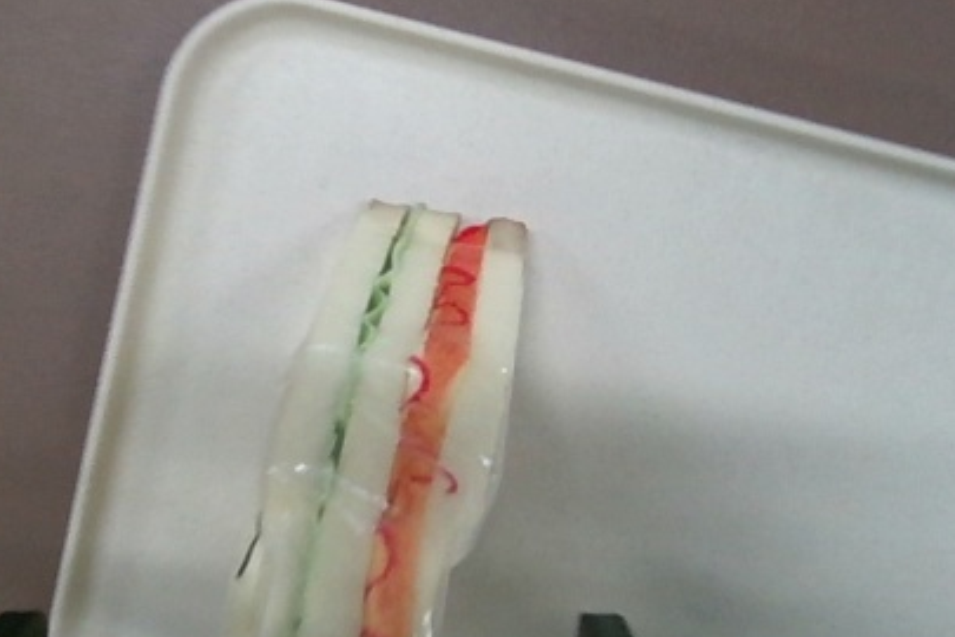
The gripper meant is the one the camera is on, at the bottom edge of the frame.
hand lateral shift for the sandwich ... right by 10 millimetres
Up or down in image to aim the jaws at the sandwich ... up
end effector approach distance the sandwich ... 33 millimetres
